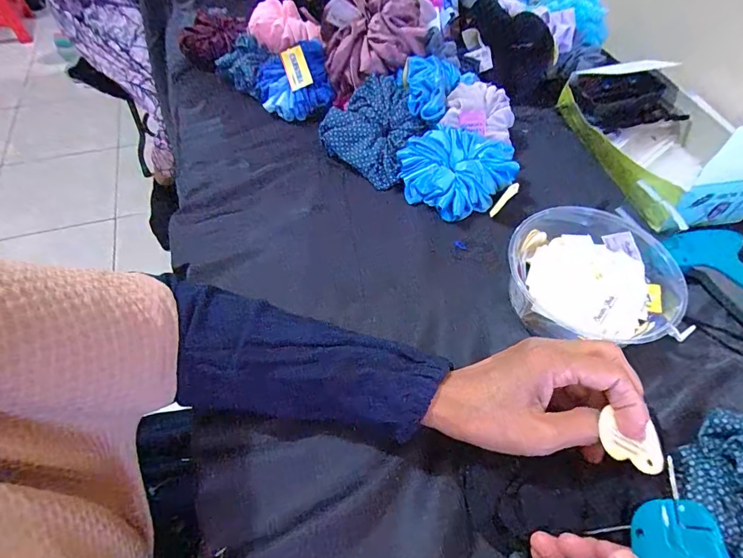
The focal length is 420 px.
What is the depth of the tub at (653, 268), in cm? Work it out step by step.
Endpoints: (509, 280), (686, 281)
Physical size ≈ 16.2 cm
Size in pixels = √((686 - 509)² + (281 - 280)²) = 177 px
Depth = focal length × physical size / size in pixels = 420 × 16.2 / 177 = 38.4 cm
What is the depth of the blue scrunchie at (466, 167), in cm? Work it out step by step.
Endpoints: (399, 173), (518, 173)
Physical size ≈ 13.8 cm
Size in pixels = 518 - 399 = 119 px
Depth = focal length × physical size / size in pixels = 420 × 13.8 / 119 = 48.7 cm
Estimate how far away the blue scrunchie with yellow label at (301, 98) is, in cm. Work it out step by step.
Endpoints: (299, 41), (299, 121)
Physical size ≈ 11.0 cm
Size in pixels = 121 - 41 = 80 px
Depth = focal length × physical size / size in pixels = 420 × 11.0 / 80 = 57.8 cm
